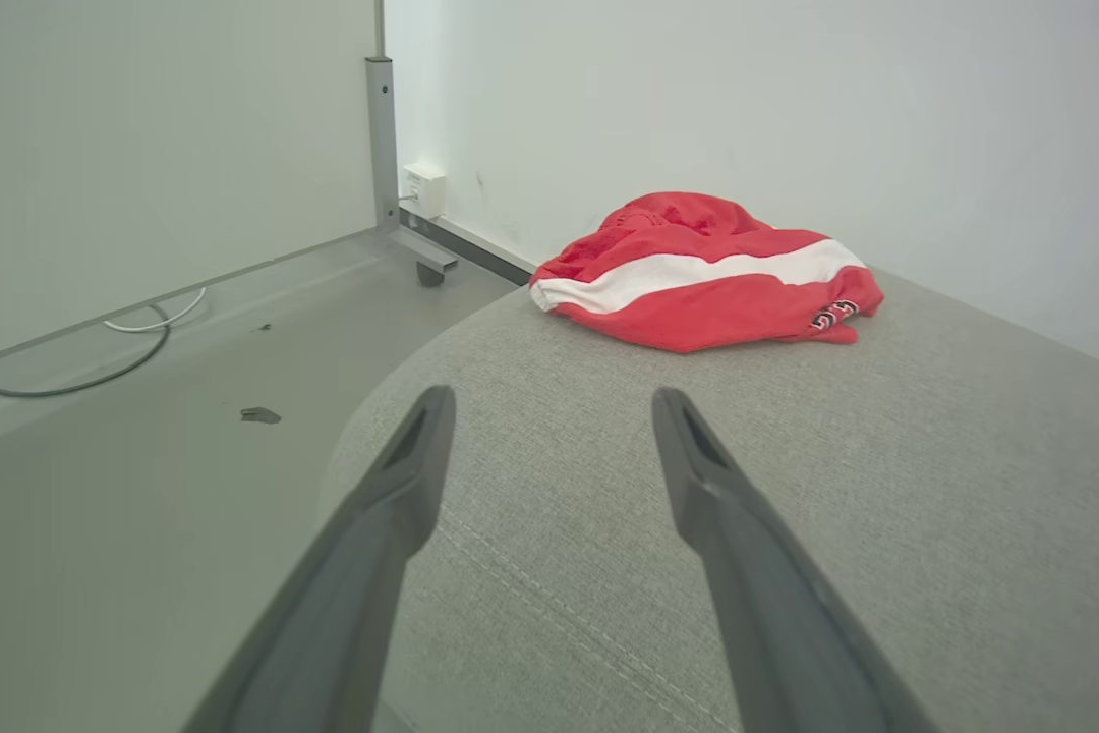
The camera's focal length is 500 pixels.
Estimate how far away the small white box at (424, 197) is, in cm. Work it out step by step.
Real size ≈ 10.0 cm
Edges: (424, 164), (424, 216)
Size in pixels = 216 - 164 = 52 px
Depth = focal length · real size / size in pixels = 500 · 10.0 / 52 = 96.2 cm
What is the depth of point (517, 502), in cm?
23.9
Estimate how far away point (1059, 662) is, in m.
0.193
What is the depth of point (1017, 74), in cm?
50.0
